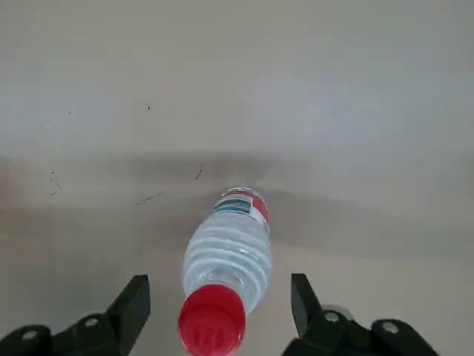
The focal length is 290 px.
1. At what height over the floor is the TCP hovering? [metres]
0.189 m
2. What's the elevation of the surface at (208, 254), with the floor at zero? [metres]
0.170 m
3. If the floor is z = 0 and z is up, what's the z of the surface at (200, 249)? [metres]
0.164 m
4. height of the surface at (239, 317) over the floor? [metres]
0.216 m
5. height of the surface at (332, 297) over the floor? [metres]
0.000 m
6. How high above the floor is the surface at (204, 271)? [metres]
0.181 m
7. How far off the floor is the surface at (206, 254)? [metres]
0.170 m
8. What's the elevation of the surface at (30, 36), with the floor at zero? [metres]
0.000 m
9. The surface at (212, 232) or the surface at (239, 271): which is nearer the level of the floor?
The surface at (212, 232)
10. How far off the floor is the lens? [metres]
0.333 m
